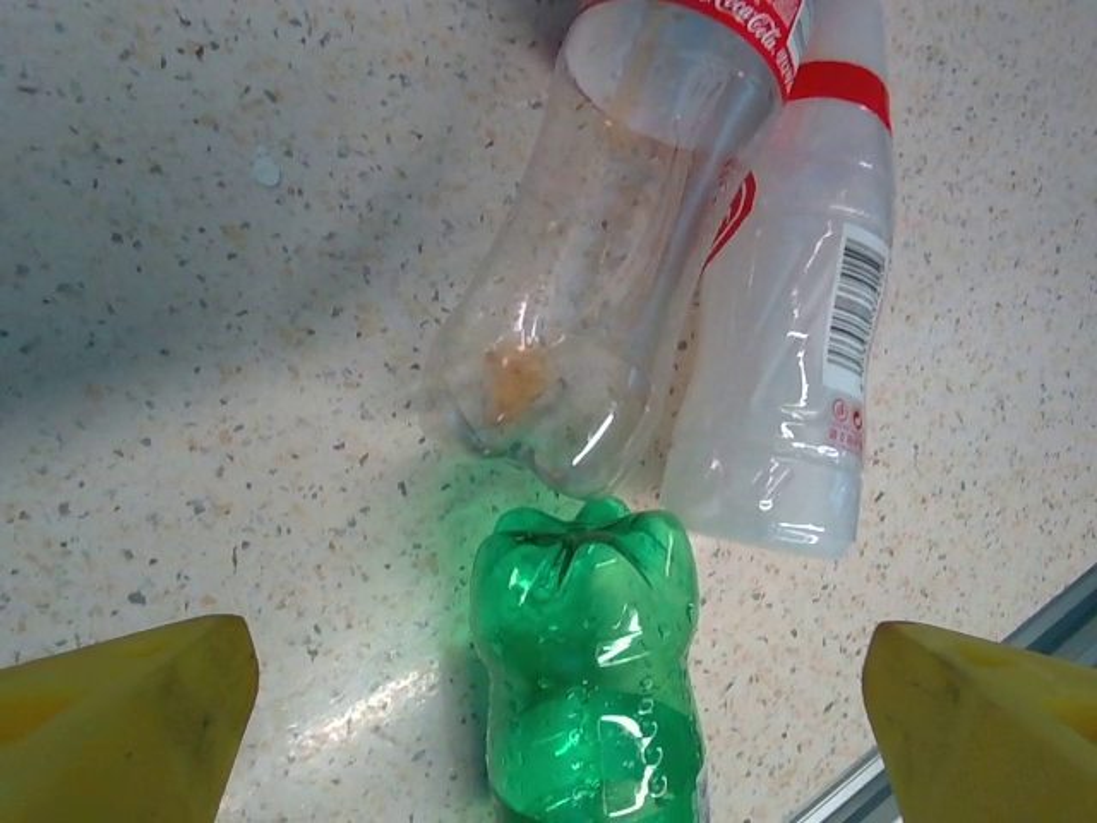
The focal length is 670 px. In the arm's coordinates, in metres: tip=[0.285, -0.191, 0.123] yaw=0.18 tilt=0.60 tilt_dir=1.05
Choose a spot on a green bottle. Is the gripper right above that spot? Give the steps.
Green bottle: at (583, 660)
Where the gripper would land: (406, 518)
Error right in the image: about 0.032 m
Error up in the image: about -0.028 m
Image right, in the arm's axes = (cos(yaw), sin(yaw)) = (cos(0.18), sin(0.18)) = (0.984, 0.179)
Image up, in the arm's axes = (-sin(yaw), cos(yaw)) = (-0.179, 0.984)
Move = error right * image right + error up * image up = 0.032 * (0.984, 0.179) + (-0.028) * (-0.179, 0.984) = (0.037, -0.022) m
Goal = tip + move = (0.285, -0.191) + (0.037, -0.022) = (0.322, -0.213) m
Distance to move = sqrt(0.037^2 + (-0.022)^2) = 0.043 m
Lined up (within 0.02 m)? 0.043 >= 0.02, so no
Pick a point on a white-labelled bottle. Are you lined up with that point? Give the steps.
White-labelled bottle: at (797, 343)
Where the gripper would land: (406, 518)
Error right in the image: about 0.093 m
Error up in the image: about 0.050 m
Image right, in the arm's axes = (cos(yaw), sin(yaw)) = (cos(0.18), sin(0.18)) = (0.984, 0.179)
Image up, in the arm's axes = (-sin(yaw), cos(yaw)) = (-0.179, 0.984)
Move = error right * image right + error up * image up = 0.093 * (0.984, 0.179) + 0.050 * (-0.179, 0.984) = (0.083, 0.066) m
Goal = tip + move = (0.285, -0.191) + (0.083, 0.066) = (0.368, -0.125) m
Distance to move = sqrt(0.083^2 + 0.066^2) = 0.106 m
Lined up (within 0.02 m)? 0.106 >= 0.02, so no
